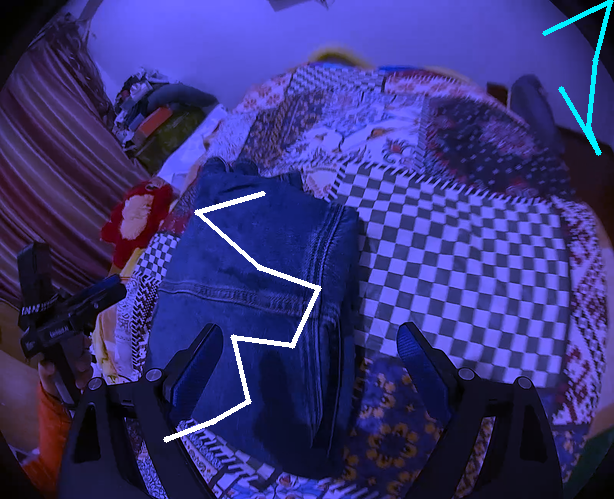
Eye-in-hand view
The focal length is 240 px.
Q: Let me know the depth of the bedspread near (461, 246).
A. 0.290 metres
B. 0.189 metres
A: B
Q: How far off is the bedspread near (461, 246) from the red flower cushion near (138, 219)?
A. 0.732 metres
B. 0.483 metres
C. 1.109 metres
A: A
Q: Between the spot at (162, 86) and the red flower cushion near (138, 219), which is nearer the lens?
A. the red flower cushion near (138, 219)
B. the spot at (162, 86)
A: A
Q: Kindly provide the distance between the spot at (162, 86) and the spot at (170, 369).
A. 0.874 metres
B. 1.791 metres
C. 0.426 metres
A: B
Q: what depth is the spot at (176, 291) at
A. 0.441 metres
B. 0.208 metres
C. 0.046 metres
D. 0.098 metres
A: B
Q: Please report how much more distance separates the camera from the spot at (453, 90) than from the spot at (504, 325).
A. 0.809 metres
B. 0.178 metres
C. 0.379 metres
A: B
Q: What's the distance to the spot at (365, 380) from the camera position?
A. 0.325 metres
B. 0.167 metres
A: B
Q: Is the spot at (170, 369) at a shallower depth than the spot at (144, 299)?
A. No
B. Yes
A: B
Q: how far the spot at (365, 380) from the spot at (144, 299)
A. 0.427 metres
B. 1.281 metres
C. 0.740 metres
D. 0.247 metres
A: A
